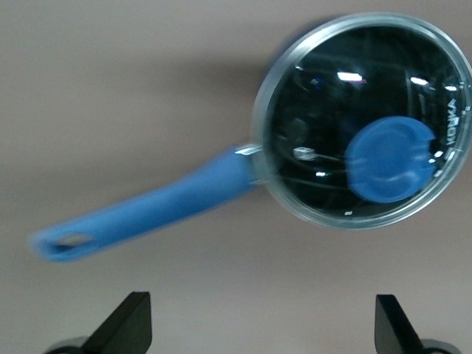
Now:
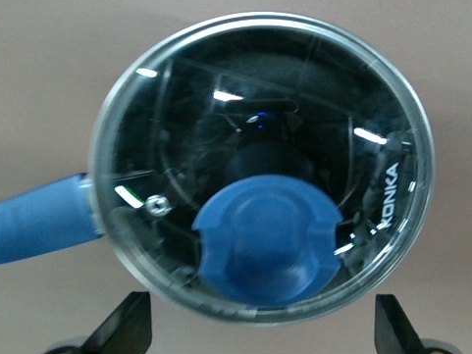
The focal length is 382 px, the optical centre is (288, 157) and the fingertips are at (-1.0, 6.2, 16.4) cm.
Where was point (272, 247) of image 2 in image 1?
[393, 163]
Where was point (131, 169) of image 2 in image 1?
[277, 135]
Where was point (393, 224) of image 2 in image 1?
[453, 139]
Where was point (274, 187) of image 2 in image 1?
[390, 125]
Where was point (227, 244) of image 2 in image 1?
[365, 167]
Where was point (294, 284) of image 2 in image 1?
[410, 181]
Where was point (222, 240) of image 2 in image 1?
[362, 165]
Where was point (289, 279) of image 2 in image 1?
[406, 179]
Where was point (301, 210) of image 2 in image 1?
[407, 136]
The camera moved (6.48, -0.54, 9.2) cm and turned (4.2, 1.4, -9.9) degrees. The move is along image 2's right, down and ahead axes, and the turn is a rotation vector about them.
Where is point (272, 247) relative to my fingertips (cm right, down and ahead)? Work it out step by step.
In image 1: (393, 163)
Lens distortion: small
Corrected for the turn = (393, 163) rotated by (-4.2, -1.4, 9.9) degrees = (379, 208)
Parallax in x = 379 - 272 = 107 px
Pixels from centre = 379 - 288 = 91 px
Depth = (focal length * move right - pixels from centre * move ahead) / parallax = (382 * 6.48 - 91 * 9.2) / 107 = (2475.36 - 837.2) / 107 = 1638.16 / 107 = 15.3 cm
Right of the camera = (x - centre x) * depth / focal length = (272 - 288) * 15.3 / 382 = -0.6 cm
Down from the camera = (y - centre y) * depth / focal length = (247 - 157) * 15.3 / 382 = 3.6 cm
Offset = (right, down, depth) - fingertips = (-0.6, 3.6, 15.3) - (-1.0, 6.2, 16.4) = (0.4, -2.6, -1.1) cm
Between the fingers? no
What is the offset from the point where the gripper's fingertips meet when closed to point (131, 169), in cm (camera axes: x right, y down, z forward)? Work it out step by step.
In image 1: (277, 135)
Lens distortion: small
Corrected for the turn = (277, 135) rotated by (-4.2, -1.4, 9.9) degrees = (269, 161)
Parallax in x = 269 - 131 = 138 px
Pixels from centre = 269 - 288 = -19 px
Depth = (focal length * move right - pixels from centre * move ahead) / parallax = (382 * 6.48 - (-19) * 9.2) / 138 = (2475.36 - (-174.8)) / 138 = 2650.16 / 138 = 19.2 cm
Right of the camera = (x - centre x) * depth / focal length = (131 - 288) * 19.2 / 382 = -7.9 cm
Down from the camera = (y - centre y) * depth / focal length = (169 - 157) * 19.2 / 382 = 0.6 cm
Offset = (right, down, depth) - fingertips = (-7.9, 0.6, 19.2) - (-1.0, 6.2, 16.4) = (-6.9, -5.6, 2.8) cm
Between the fingers? no
